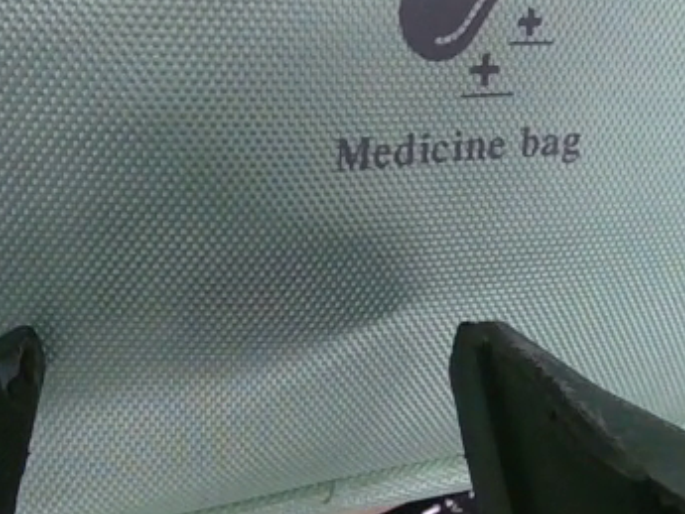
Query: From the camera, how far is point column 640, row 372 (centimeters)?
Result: around 20.3 centimeters
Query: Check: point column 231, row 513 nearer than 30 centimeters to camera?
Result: yep
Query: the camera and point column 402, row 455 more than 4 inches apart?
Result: yep
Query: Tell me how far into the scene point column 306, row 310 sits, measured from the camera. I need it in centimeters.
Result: around 16.4 centimeters
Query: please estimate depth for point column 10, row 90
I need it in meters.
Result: around 0.128 meters
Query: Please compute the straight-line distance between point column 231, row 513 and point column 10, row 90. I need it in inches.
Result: around 3.8 inches
